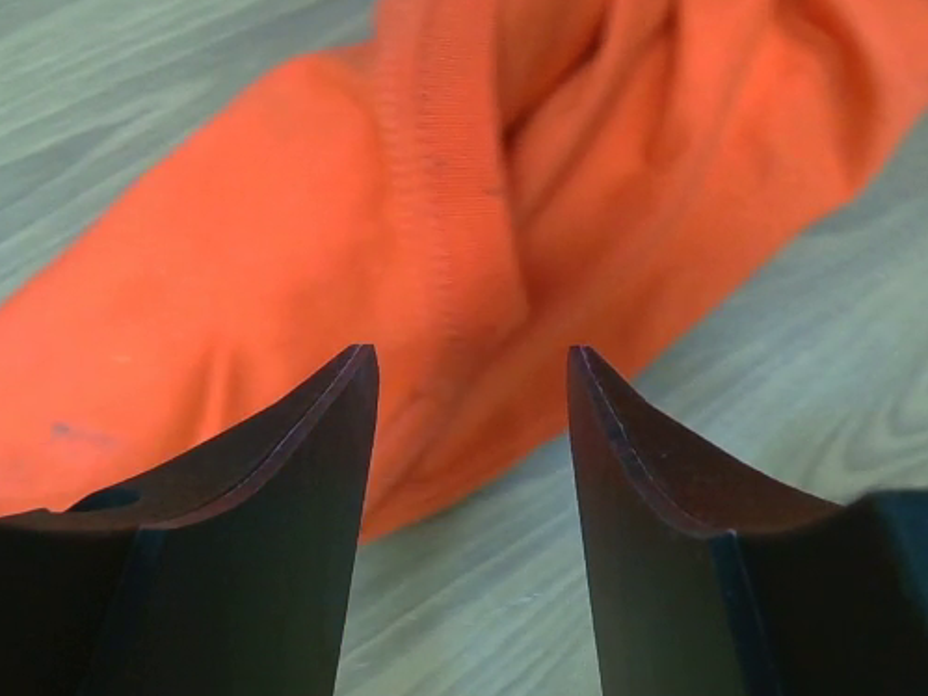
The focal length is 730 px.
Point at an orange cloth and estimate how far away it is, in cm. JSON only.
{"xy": [610, 99], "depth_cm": 21.6}
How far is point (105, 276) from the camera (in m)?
0.191
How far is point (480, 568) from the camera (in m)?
0.211
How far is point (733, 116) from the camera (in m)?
0.229
